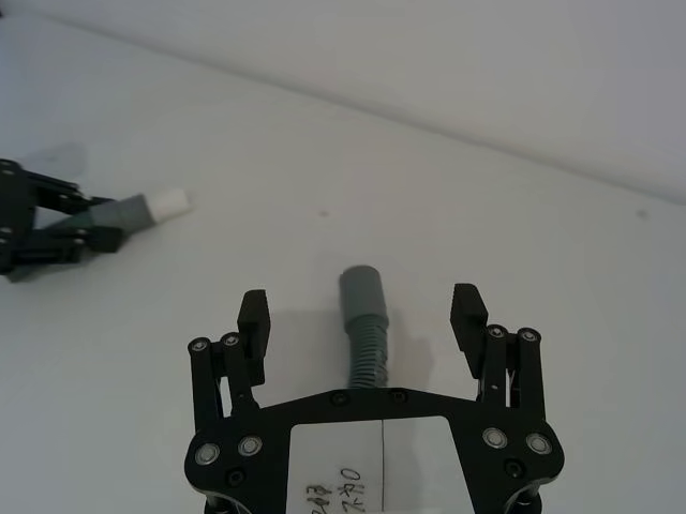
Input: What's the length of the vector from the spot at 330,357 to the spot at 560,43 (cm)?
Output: 29.8
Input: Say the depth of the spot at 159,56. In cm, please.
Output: 51.0
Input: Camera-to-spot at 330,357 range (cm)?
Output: 26.6
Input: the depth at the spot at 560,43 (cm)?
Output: 32.7
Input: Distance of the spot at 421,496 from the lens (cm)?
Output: 9.5
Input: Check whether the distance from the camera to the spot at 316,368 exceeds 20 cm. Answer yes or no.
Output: Yes
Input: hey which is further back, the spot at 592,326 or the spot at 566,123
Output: spot at 566,123
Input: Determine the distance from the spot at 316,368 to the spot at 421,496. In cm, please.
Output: 17.0
